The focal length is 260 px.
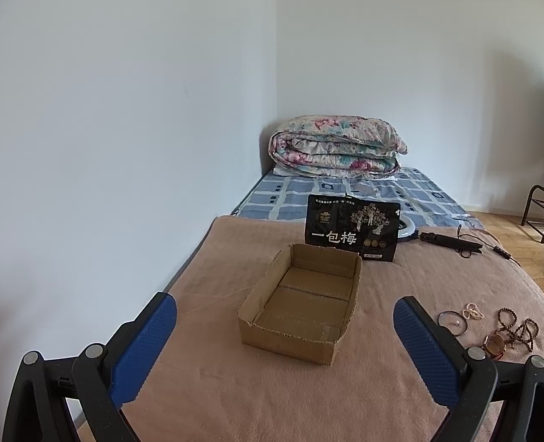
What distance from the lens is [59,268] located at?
0.271m

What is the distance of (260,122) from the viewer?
4.316 feet

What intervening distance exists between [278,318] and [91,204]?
0.374m

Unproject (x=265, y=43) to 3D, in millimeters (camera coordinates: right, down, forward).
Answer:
(-47, -1004, 1234)

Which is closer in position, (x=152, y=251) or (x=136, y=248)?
(x=136, y=248)

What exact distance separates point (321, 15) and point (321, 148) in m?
1.042

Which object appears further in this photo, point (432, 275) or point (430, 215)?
point (430, 215)

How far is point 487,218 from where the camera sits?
1.589 m

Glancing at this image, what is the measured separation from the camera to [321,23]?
1401 mm

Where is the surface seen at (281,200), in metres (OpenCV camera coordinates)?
(0.041, -0.086, 1.083)

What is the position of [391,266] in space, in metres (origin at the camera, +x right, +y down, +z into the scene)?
(0.297, 0.113, 0.601)

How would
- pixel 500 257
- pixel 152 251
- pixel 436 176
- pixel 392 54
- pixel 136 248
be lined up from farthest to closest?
pixel 436 176 > pixel 392 54 > pixel 500 257 > pixel 152 251 > pixel 136 248

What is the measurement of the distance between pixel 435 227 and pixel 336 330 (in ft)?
1.909

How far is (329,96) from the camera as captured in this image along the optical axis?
1620 mm

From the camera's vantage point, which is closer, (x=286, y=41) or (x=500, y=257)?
(x=500, y=257)

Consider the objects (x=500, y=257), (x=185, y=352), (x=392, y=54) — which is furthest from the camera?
(x=392, y=54)

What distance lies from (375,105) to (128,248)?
1732 mm

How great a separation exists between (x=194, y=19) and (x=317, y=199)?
1.928ft

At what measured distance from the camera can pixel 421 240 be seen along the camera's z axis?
0.703m

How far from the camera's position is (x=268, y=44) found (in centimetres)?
132.0

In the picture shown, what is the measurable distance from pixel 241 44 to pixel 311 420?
3.799ft

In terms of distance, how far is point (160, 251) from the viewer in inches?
21.02

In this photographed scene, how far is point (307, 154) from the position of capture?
1335mm
